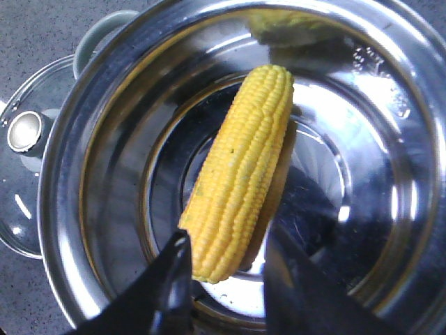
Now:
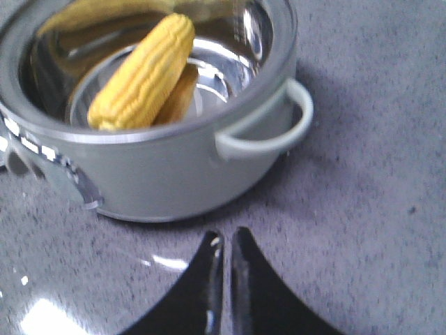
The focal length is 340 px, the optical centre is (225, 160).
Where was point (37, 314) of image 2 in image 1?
out of view
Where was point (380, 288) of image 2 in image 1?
out of view
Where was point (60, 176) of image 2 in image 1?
out of view
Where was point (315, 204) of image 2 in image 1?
out of view
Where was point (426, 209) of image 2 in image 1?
out of view
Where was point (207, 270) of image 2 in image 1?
on the gripper
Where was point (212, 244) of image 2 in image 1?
on the gripper
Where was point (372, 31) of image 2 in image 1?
out of view
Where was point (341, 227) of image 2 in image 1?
out of view
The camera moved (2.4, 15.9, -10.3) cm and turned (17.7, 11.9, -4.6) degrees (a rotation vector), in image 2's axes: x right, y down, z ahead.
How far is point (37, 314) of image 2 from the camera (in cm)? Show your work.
Match in image 1: out of view, so can't triangulate
Estimated depth ~ 27.1 cm
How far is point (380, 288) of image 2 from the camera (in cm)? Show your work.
Match in image 1: out of view, so can't triangulate
Estimated depth ~ 26.8 cm
